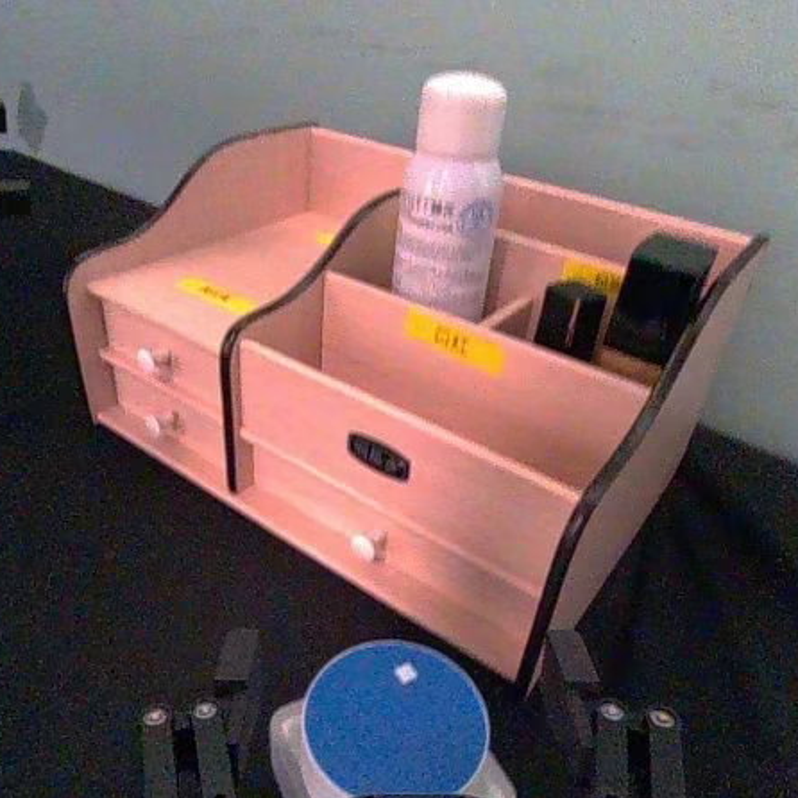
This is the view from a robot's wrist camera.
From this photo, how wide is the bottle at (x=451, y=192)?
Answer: 0.041 m.
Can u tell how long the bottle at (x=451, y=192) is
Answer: 0.097 m.
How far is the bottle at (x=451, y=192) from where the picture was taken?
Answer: 0.291 m.
